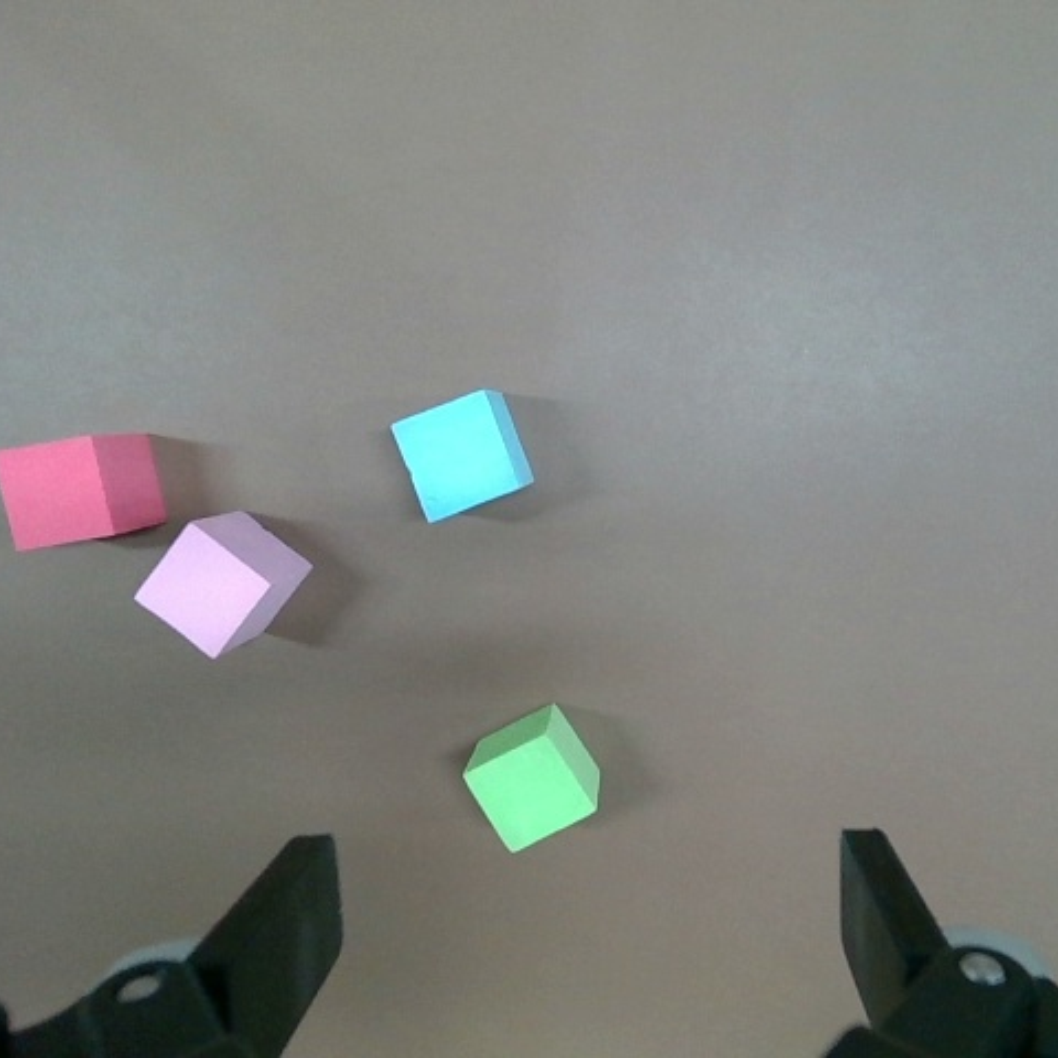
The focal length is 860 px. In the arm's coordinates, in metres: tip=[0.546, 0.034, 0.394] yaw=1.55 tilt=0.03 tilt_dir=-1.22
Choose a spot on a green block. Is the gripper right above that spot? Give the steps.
Green block: at (534, 776)
Spot straight below the gripper: (641, 547)
Offset right in the picture ≈ -0.064 m
Offset up in the picture ≈ -0.131 m
Picture right, in the arm's axes = (cos(yaw), sin(yaw)) = (cos(1.55), sin(1.55)) = (0.021, 1.000)
Picture up, in the arm's axes = (-sin(yaw), cos(yaw)) = (-1.000, 0.021)
Move = offset right × picture right + offset up × picture up = -0.064 × (0.021, 1.000) + (-0.131) × (-1.000, 0.021) = (0.130, -0.067) m
New position = tip + move = (0.546, 0.034) + (0.130, -0.067) = (0.676, -0.033) m
Length of the move = √(0.130² + (-0.067)²) = 0.146 m
Lined up (within 0.02 m)? 0.146 ≥ 0.02, so no
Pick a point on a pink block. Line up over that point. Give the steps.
Pink block: at (225, 578)
Spot straight below the gripper: (641, 547)
Offset right in the picture ≈ -0.241 m
Offset up in the picture ≈ -0.007 m
Picture right, in the arm's axes = (cos(yaw), sin(yaw)) = (cos(1.55), sin(1.55)) = (0.021, 1.000)
Picture up, in the arm's axes = (-sin(yaw), cos(yaw)) = (-1.000, 0.021)
Move = offset right × picture right + offset up × picture up = -0.241 × (0.021, 1.000) + (-0.007) × (-1.000, 0.021) = (0.002, -0.241) m
New position = tip + move = (0.546, 0.034) + (0.002, -0.241) = (0.548, -0.207) m
Length of the move = √(0.002² + (-0.241)²) = 0.241 m
Already lined up (within 0.02 m)? 0.241 ≥ 0.02, so no
